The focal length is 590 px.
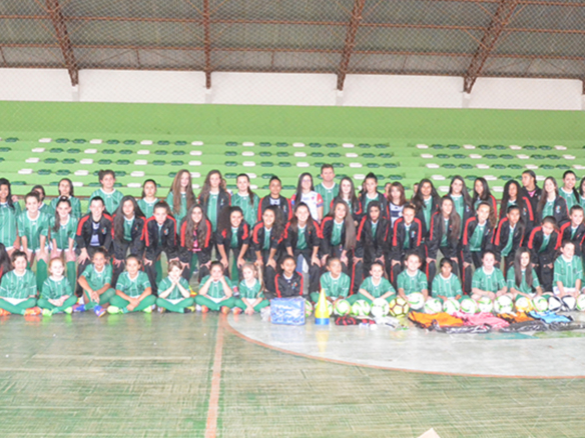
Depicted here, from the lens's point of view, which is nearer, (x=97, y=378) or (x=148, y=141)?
(x=97, y=378)

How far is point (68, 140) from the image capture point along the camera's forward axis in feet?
67.4

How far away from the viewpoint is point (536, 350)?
5.60 m

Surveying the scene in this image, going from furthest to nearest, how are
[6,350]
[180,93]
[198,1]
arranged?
[180,93] > [198,1] > [6,350]

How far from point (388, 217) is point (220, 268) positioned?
8.55 ft

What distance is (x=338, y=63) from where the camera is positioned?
20.1 metres

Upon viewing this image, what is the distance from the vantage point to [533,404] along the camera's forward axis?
4.17 meters

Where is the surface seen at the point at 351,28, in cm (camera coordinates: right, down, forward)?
(177, -576, 1783)

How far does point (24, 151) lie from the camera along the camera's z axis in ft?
64.8

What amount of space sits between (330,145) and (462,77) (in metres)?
5.28

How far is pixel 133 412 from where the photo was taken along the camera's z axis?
4.00 meters

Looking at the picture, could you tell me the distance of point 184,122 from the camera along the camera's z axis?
21050 mm

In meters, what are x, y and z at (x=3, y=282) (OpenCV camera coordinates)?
(-3.56, 0.78, 7.31)

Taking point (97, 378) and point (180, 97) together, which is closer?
point (97, 378)

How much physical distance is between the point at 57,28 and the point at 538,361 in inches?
669

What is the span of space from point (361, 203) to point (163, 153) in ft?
41.3

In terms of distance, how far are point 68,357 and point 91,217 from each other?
3.20 metres

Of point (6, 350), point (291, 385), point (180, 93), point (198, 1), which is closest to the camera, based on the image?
point (291, 385)

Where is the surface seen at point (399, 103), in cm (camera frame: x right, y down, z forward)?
(379, -411, 2095)

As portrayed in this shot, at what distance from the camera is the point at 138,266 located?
7686 millimetres

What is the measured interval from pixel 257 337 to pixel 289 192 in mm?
12116

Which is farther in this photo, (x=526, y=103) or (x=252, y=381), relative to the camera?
(x=526, y=103)

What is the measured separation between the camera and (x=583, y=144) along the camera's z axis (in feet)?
71.0
